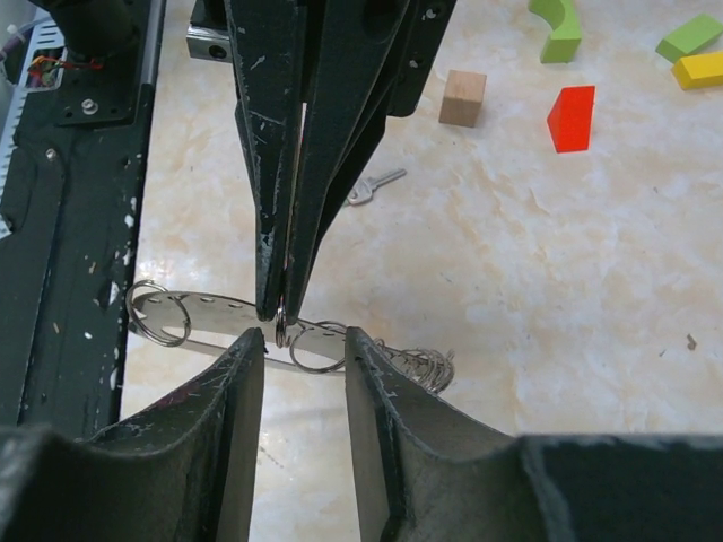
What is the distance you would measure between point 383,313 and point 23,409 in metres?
0.25

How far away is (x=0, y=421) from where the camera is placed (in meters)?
0.30

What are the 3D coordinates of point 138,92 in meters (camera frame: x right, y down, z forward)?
(-0.203, -0.163, 0.426)

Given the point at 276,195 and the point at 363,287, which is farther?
the point at 363,287

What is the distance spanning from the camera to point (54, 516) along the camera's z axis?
0.100 feet

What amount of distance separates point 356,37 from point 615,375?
302mm

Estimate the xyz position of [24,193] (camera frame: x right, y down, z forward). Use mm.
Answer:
(-277, -64, 375)

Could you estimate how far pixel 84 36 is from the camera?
1.347 feet

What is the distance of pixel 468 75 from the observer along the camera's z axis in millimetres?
396

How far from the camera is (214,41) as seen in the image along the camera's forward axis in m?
0.15

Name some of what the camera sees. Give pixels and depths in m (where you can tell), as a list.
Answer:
- keys (375,184): 0.388 m
- keyring (280,331)

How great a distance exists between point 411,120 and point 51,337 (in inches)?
12.89

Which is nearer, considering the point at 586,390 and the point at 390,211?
the point at 586,390

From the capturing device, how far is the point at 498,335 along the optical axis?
0.34 m

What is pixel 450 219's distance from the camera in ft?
1.24

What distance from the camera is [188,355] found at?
1.081 ft

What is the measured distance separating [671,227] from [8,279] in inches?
19.46

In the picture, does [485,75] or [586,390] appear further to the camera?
[485,75]
